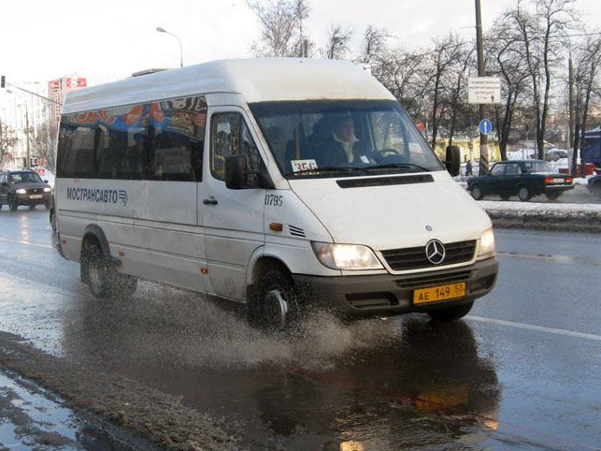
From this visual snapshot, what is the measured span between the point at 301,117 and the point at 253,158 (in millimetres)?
582

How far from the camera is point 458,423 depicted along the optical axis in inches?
191

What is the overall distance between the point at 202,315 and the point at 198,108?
88.8 inches

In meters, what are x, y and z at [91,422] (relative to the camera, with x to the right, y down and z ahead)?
(-1.33, 1.25, 5.22)

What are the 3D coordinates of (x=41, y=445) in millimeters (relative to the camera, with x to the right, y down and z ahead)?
(-1523, 1296, 4833)

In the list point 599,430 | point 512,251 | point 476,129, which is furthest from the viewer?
point 476,129

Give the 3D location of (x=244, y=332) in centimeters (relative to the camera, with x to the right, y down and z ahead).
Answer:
(-52, 100, 762)

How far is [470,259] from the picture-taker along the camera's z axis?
262 inches

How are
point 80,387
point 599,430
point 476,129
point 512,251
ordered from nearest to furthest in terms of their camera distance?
1. point 599,430
2. point 80,387
3. point 512,251
4. point 476,129

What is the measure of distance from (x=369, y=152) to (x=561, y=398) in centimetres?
287

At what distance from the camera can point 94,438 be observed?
491cm

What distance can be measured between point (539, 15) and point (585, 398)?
149ft

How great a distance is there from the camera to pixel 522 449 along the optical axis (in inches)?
172

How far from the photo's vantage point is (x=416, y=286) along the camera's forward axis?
6366 mm

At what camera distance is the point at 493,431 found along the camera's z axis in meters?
4.68

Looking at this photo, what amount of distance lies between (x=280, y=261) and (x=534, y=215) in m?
13.9

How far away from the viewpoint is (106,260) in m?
9.90

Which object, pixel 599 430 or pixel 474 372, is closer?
pixel 599 430

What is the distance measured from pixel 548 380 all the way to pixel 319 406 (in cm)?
165

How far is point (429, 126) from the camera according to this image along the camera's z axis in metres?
53.2

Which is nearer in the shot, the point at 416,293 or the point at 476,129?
the point at 416,293

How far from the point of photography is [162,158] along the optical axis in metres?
8.48
